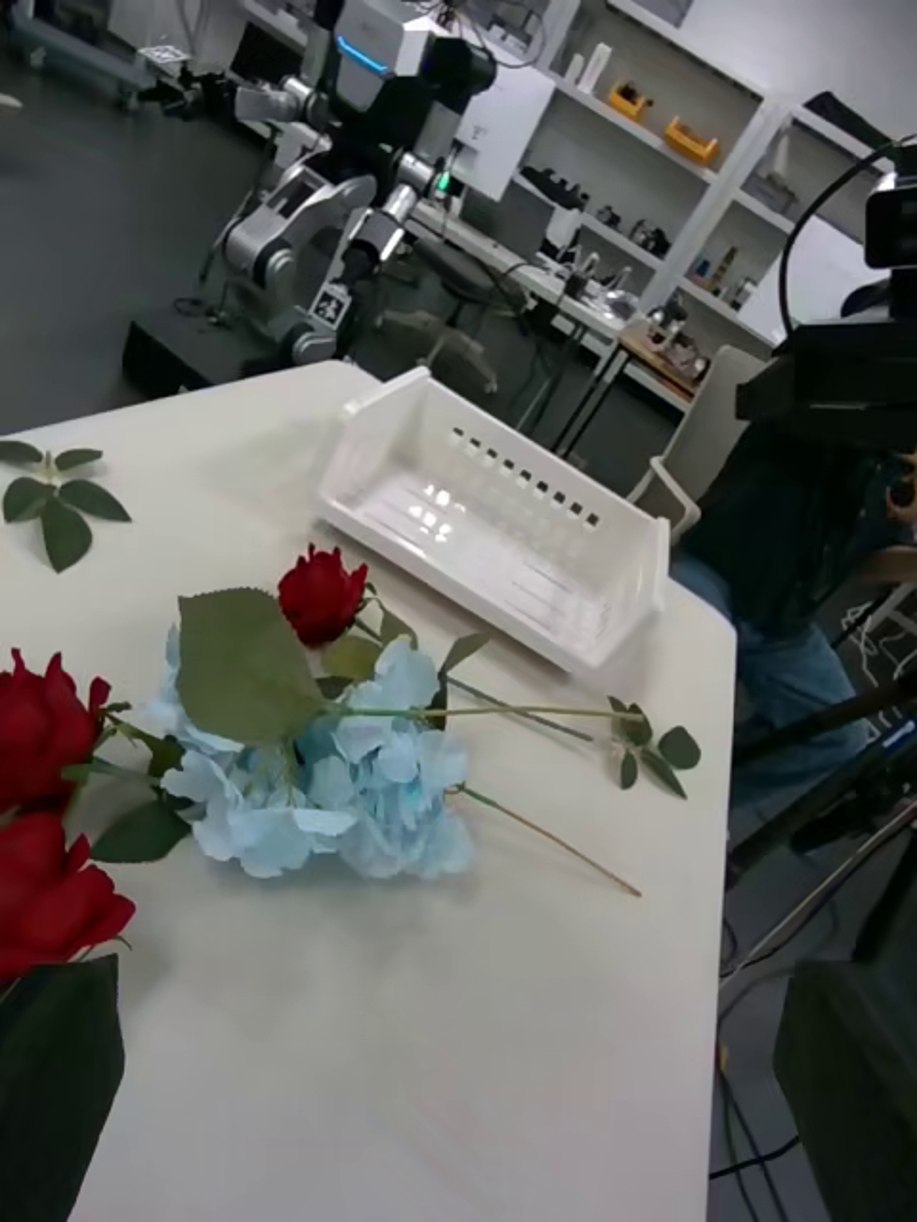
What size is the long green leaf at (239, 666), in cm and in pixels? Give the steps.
True size ≈ 8.9 cm
Endpoints: (211, 594), (269, 743)
Size in pixels = √((269 − 211)² + (743 − 594)²) = 160 px
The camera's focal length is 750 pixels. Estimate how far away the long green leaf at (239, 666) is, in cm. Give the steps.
Distance = focal length × true size / size in pixels = 750 × 8.9 / 160 = 41.7 cm
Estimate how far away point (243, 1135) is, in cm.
34.4
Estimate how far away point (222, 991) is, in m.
0.39
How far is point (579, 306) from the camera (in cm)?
269.7
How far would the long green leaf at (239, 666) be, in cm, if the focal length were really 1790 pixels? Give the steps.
Distance = focal length × true size / size in pixels = 1790 × 8.9 / 160 = 99.6 cm
